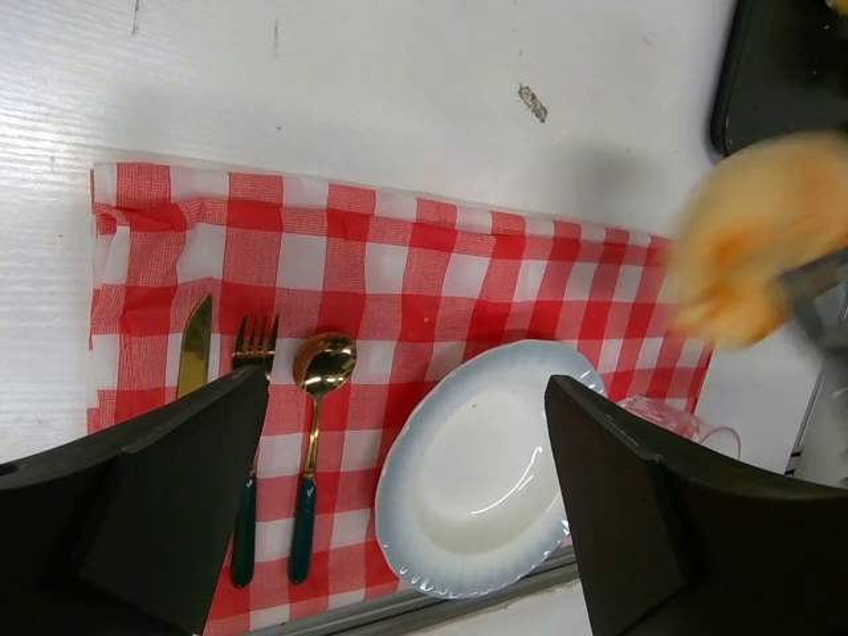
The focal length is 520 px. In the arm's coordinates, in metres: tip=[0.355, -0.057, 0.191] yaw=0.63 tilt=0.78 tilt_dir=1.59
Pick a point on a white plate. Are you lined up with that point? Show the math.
White plate: at (469, 500)
Going straight down, the gripper lands at: (268, 282)
Gap right in the image ≈ 0.146 m
Gap up in the image ≈ -0.189 m
Image right, in the arm's axes = (cos(yaw), sin(yaw)) = (cos(0.63), sin(0.63)) = (0.808, 0.589)
Image up, in the arm's axes = (-sin(yaw), cos(yaw)) = (-0.589, 0.808)
Move = gap right × image right + gap up × image up = 0.146 × (0.808, 0.589) + (-0.189) × (-0.589, 0.808) = (0.229, -0.067) m
New position = tip + move = (0.355, -0.057) + (0.229, -0.067) = (0.584, -0.124) m
Length of the move = √(0.229² + (-0.067)²) = 0.239 m
Lined up (within 0.02 m)? 0.239 ≥ 0.02, so no
